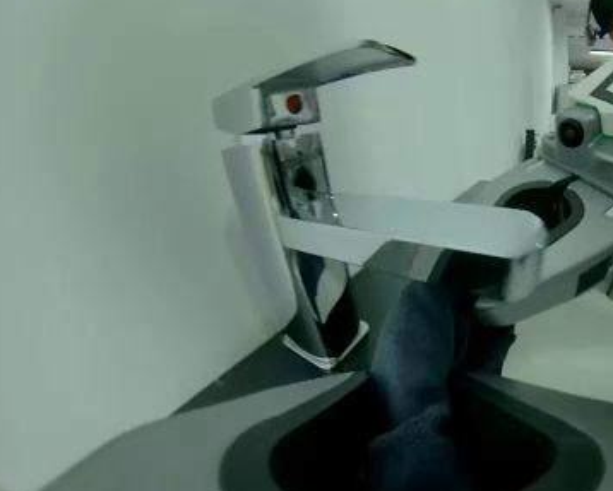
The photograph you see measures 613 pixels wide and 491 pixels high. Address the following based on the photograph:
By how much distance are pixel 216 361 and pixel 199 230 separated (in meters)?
0.10

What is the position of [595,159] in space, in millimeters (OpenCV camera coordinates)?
(149, -51, 77)

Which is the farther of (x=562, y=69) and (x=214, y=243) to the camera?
(x=562, y=69)

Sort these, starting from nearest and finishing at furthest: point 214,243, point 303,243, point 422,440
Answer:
point 422,440 → point 303,243 → point 214,243

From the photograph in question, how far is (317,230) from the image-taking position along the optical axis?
113mm

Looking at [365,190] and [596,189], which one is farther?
[365,190]

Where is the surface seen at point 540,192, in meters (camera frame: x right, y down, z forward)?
(0.136, -0.035, 0.110)

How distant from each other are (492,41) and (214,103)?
739 mm

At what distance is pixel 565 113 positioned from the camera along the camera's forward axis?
0.288 ft

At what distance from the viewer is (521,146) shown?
0.82m

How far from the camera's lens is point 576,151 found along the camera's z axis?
3.51 inches

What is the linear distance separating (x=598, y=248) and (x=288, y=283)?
161mm

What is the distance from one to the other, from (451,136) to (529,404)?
44.1 cm

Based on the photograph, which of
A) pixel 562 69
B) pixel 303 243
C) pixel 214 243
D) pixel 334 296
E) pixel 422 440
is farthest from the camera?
pixel 562 69

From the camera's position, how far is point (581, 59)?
2.17 m

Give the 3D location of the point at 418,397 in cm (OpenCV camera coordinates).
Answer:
(4.1, 6.2, 8.7)

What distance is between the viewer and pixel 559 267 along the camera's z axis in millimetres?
76

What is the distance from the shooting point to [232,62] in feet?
0.54

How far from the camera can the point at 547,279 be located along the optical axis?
3.07 inches

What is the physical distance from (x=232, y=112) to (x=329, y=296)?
0.11m

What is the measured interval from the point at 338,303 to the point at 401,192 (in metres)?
0.21

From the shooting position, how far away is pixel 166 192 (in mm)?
162

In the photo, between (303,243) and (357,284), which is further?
(357,284)
